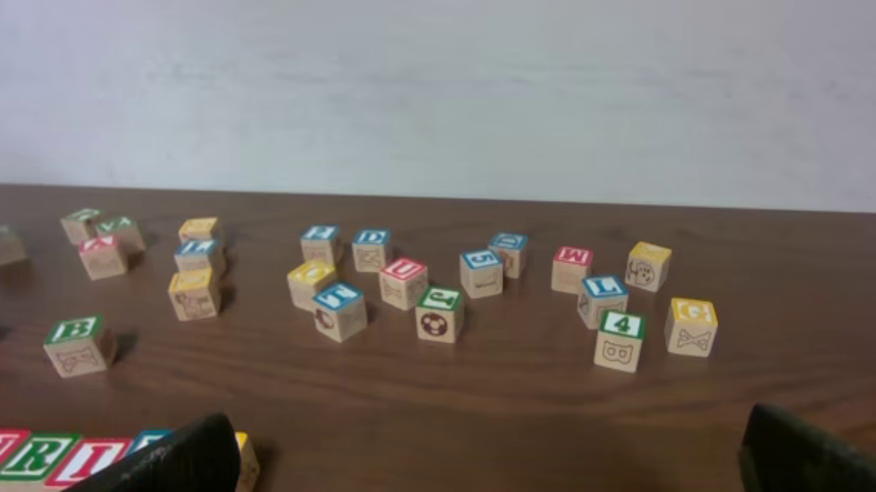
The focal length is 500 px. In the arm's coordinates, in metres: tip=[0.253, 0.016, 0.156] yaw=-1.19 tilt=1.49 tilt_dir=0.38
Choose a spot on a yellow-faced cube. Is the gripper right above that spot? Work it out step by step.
Yellow-faced cube: at (194, 291)
Where the gripper would land: below the image
Error right in the image ≈ -0.234 m
Error up in the image ≈ 0.272 m
Image right, in the arm's axes = (cos(yaw), sin(yaw)) = (cos(-1.19), sin(-1.19)) = (0.372, -0.928)
Image up, in the arm's axes = (-sin(yaw), cos(yaw)) = (0.928, 0.372)
Move = error right × image right + error up × image up = -0.234 × (0.372, -0.928) + 0.272 × (0.928, 0.372) = (0.165, 0.318) m
New position = tip + move = (0.253, 0.016) + (0.165, 0.318) = (0.418, 0.334) m
Distance to move = √(0.165² + 0.318²) = 0.358 m
Lined up (within 0.02 m)? 0.358 ≥ 0.02, so no
